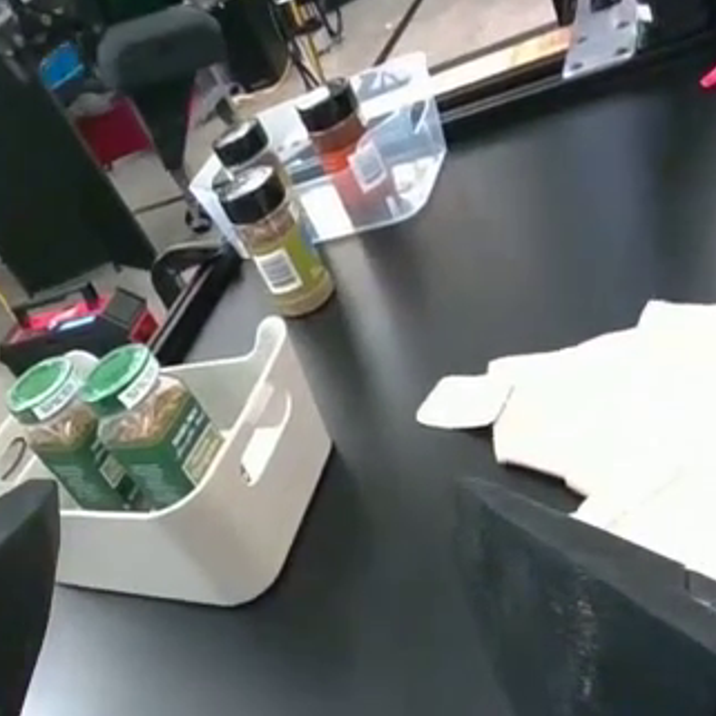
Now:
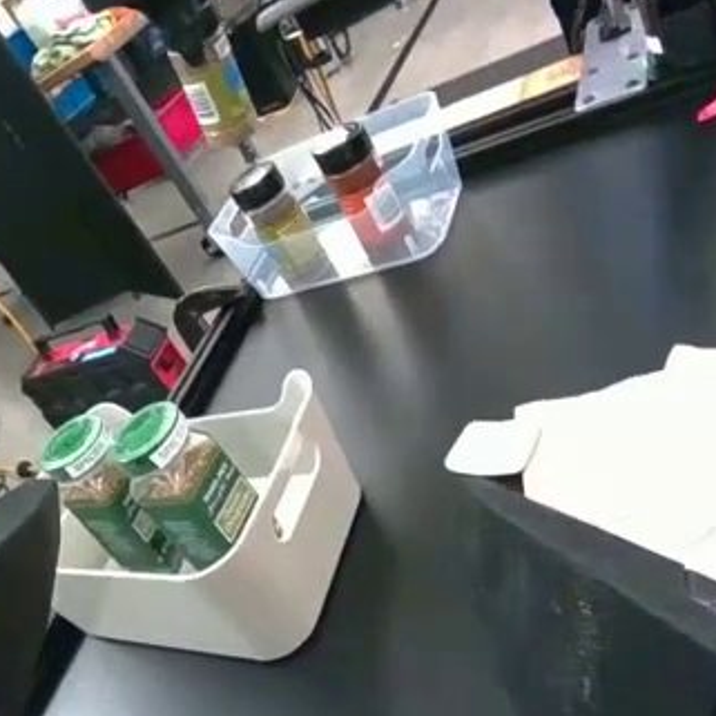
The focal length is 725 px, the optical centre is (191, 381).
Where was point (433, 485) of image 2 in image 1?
[404, 437]
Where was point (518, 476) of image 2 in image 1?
[488, 428]
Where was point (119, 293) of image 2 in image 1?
[100, 264]
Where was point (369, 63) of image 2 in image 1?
[361, 43]
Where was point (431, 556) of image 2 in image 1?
[398, 505]
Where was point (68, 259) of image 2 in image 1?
[49, 229]
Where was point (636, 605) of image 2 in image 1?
on the gripper
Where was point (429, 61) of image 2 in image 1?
[422, 43]
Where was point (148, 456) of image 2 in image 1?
[116, 395]
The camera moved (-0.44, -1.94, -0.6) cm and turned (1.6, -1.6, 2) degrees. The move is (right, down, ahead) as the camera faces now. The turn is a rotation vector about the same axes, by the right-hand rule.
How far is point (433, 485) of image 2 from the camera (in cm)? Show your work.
Match in image 1: (404, 437)
Lens distortion: small
With the camera's turn undone = (404, 437) rotated by (-1.6, 1.6, -2) degrees = (429, 450)
Parallax in y = 450 − 485 = -35 px
Pixels from centre = 450 − 381 = 69 px
Depth = (focal length × move down − pixels from centre × move ahead) / parallax = (725 × (-1.94) − 69 × (-0.6)) / (-35) = (-1406.5 − (-41.4)) / (-35) = -1365.1 / (-35) = 39.0 cm
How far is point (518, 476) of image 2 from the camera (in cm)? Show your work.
Match in image 1: (488, 428)
Lens distortion: small
With the camera's turn undone = (488, 428) rotated by (-1.6, 1.6, -2) degrees = (514, 438)
Parallax in y = 438 − 476 = -38 px
Pixels from centre = 438 − 381 = 57 px
Depth = (focal length × move down − pixels from centre × move ahead) / parallax = (725 × (-1.94) − 57 × (-0.6)) / (-38) = (-1406.5 − (-34.2)) / (-38) = -1372.3 / (-38) = 36.1 cm
